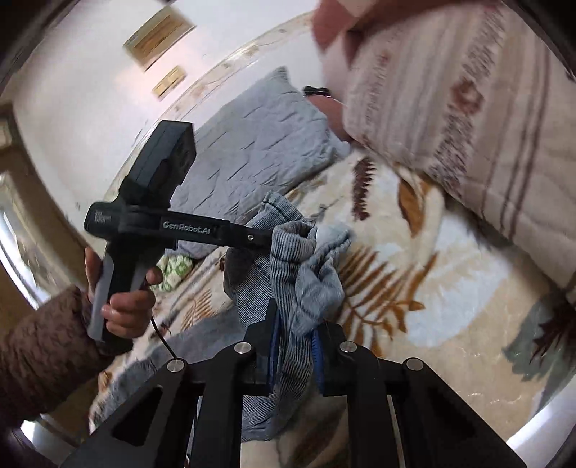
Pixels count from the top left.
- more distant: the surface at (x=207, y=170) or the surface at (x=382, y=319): The surface at (x=207, y=170)
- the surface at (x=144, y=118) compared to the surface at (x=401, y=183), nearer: The surface at (x=401, y=183)
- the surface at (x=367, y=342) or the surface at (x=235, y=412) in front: The surface at (x=235, y=412)
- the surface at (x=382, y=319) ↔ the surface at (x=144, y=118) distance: 1153 millimeters
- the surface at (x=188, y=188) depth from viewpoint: 607 millimeters
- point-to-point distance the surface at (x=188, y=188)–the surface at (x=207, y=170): 81 millimeters
